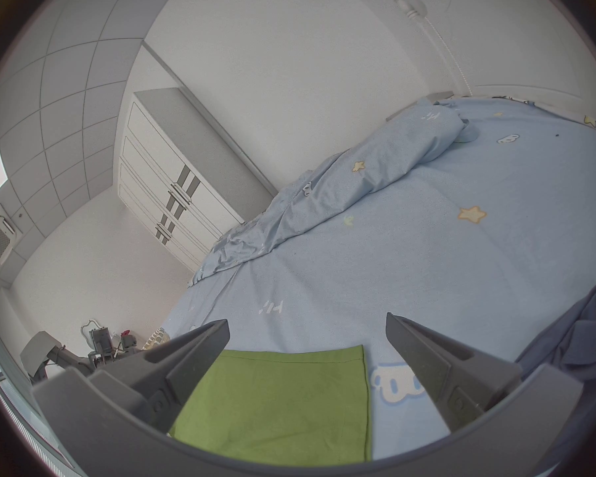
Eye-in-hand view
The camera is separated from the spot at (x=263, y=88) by 105.8 cm.
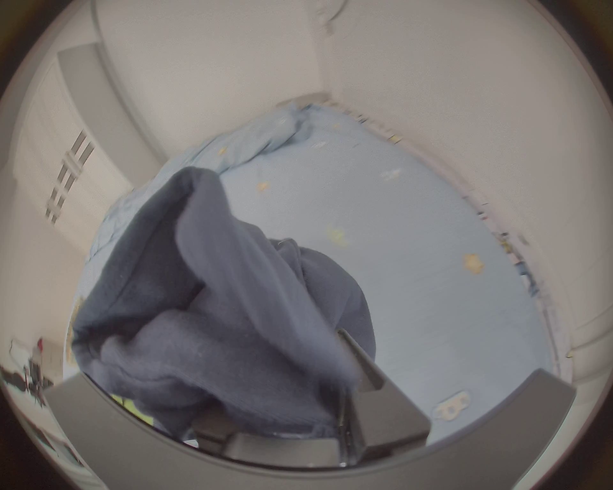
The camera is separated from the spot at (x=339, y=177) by 34.9 cm.
